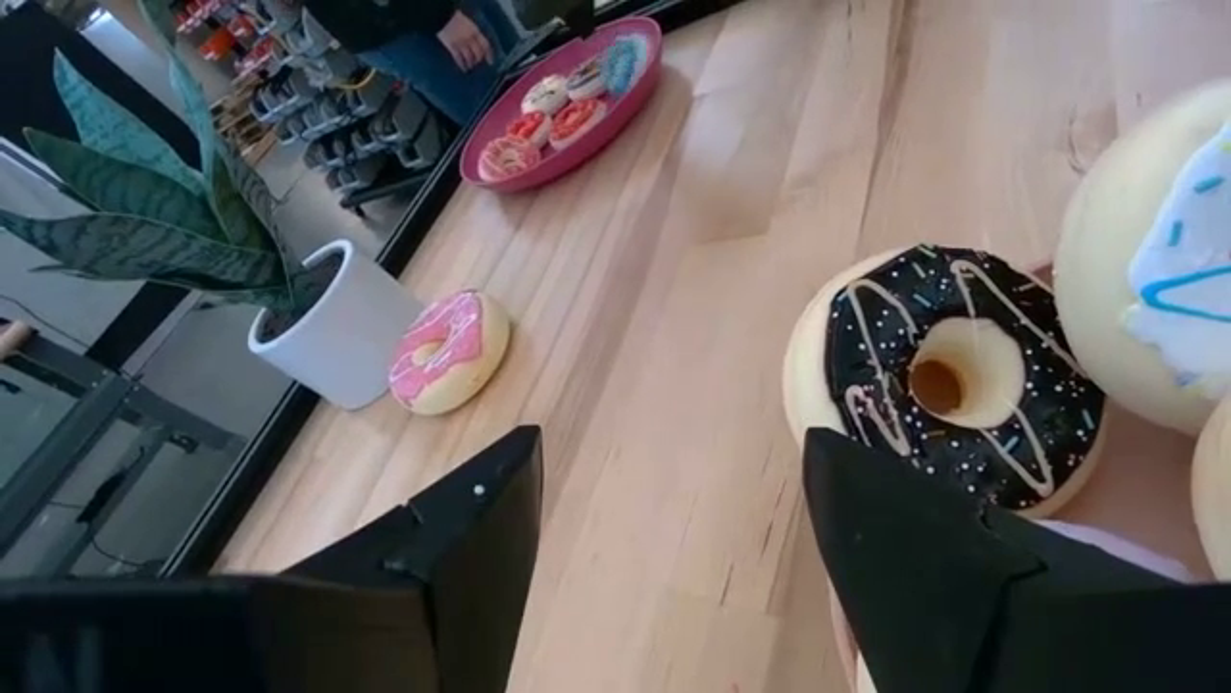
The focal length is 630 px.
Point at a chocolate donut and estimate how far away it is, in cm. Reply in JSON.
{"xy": [958, 387], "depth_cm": 17.1}
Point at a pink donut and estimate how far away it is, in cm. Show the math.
Position in the image: (451, 349)
Opposite edges: (412, 408), (487, 296)
Size in the image = sqrt((487 - 412)^2 + (408 - 296)^2) = 135 px
True size: about 7.8 cm
Distance from the camera = focal length * true size / size in the image = 630 * 7.8 / 135 = 36.4 cm
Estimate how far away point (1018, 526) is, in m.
0.07
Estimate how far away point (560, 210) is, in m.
0.45
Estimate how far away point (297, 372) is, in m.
0.41
